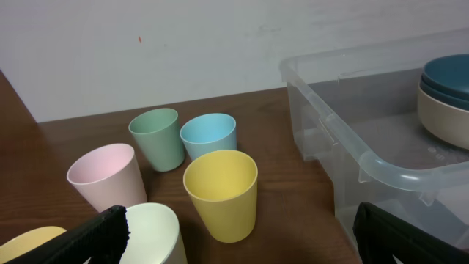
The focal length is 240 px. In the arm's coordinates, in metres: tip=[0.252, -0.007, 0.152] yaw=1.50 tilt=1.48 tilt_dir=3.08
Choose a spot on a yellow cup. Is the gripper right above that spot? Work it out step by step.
Yellow cup: pixel (220, 175)
Spot straight below the gripper: below the picture
Offset right in the picture ≈ -0.031 m
Offset up in the picture ≈ 0.152 m
Picture right, in the arm's axes = (cos(yaw), sin(yaw)) = (cos(1.50), sin(1.50)) = (0.071, 0.997)
Picture up, in the arm's axes = (-sin(yaw), cos(yaw)) = (-0.997, 0.071)
Move = offset right × picture right + offset up × picture up = -0.031 × (0.071, 0.997) + 0.152 × (-0.997, 0.071) = (-0.154, -0.020) m
New position = tip + move = (0.252, -0.007) + (-0.154, -0.020) = (0.098, -0.027) m
Distance to move = √((-0.154)² + (-0.020)²) = 0.155 m
Lined up (within 0.02 m)? 0.155 ≥ 0.02, so no
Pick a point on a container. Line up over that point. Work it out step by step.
Container: pixel (394, 169)
Spot straight below the gripper: below the picture
Offset right in the picture ≈ 0.097 m
Offset up in the picture ≈ 0.051 m
Picture right, in the arm's axes = (cos(yaw), sin(yaw)) = (cos(1.50), sin(1.50)) = (0.071, 0.997)
Picture up, in the arm's axes = (-sin(yaw), cos(yaw)) = (-0.997, 0.071)
Move = offset right × picture right + offset up × picture up = 0.097 × (0.071, 0.997) + 0.051 × (-0.997, 0.071) = (-0.044, 0.100) m
New position = tip + move = (0.252, -0.007) + (-0.044, 0.100) = (0.208, 0.093) m
Distance to move = √((-0.044)² + 0.100²) = 0.109 m
Already lined up (within 0.02 m)? 0.109 ≥ 0.02, so no
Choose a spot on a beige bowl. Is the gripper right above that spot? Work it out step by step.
Beige bowl: pixel (443, 118)
Spot straight below the gripper: below the picture
Offset right in the picture ≈ 0.260 m
Offset up in the picture ≈ 0.208 m
Picture right, in the arm's axes = (cos(yaw), sin(yaw)) = (cos(1.50), sin(1.50)) = (0.071, 0.997)
Picture up, in the arm's axes = (-sin(yaw), cos(yaw)) = (-0.997, 0.071)
Move = offset right × picture right + offset up × picture up = 0.260 × (0.071, 0.997) + 0.208 × (-0.997, 0.071) = (-0.189, 0.274) m
New position = tip + move = (0.252, -0.007) + (-0.189, 0.274) = (0.063, 0.267) m
Distance to move = √((-0.189)² + 0.274²) = 0.333 m
Lined up (within 0.02 m)? 0.333 ≥ 0.02, so no
